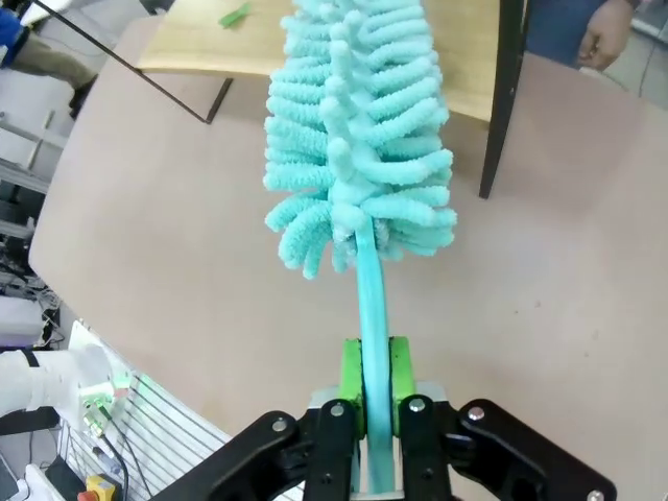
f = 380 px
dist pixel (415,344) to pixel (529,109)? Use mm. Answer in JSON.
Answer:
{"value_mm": 295}
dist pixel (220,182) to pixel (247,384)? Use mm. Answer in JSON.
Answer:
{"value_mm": 262}
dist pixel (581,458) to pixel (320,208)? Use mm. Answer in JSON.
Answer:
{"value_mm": 387}
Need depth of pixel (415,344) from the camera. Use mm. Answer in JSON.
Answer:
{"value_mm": 377}
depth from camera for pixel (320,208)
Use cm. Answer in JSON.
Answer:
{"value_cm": 15.2}
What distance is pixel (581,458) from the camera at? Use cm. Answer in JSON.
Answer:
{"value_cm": 29.7}
